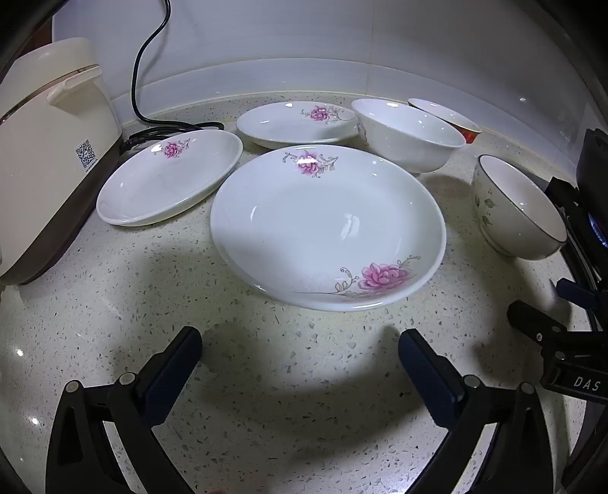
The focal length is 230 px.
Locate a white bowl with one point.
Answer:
[409,133]

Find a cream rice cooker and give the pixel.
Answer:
[46, 152]

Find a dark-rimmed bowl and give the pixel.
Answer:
(517, 207)

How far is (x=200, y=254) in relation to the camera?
0.476 ft

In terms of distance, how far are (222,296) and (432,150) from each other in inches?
7.17

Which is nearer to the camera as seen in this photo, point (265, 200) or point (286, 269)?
point (286, 269)

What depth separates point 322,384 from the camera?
0.327 ft

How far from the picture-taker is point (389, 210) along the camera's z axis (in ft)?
0.518

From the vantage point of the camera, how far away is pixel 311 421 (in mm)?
89

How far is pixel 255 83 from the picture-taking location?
256mm

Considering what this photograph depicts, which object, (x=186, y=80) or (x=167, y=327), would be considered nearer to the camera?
(x=167, y=327)

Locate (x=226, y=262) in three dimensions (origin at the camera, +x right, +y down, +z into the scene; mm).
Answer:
(-34, 0, 103)

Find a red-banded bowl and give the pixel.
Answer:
(445,117)

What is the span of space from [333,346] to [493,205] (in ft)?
0.479

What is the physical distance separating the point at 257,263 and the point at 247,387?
6.5 centimetres

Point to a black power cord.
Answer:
(134, 77)

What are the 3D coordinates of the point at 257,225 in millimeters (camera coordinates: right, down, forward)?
(-28, -23, 146)

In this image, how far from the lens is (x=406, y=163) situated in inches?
6.71

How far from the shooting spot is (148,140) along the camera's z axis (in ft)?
0.770

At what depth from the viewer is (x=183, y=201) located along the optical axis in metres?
0.147

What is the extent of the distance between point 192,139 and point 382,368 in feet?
0.893

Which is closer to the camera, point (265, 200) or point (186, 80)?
point (265, 200)
